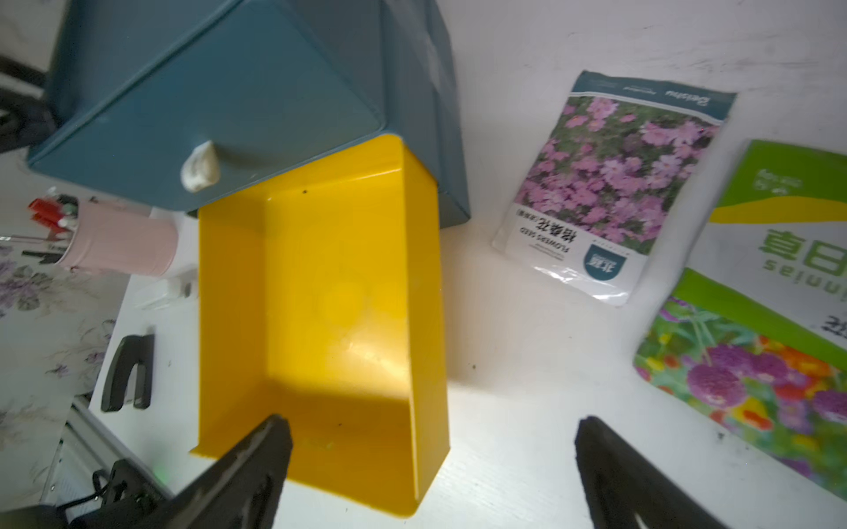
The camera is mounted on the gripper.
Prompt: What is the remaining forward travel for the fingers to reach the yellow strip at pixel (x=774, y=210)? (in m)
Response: 0.127 m

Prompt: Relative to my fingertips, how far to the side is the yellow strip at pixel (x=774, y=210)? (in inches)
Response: 9.0 in right

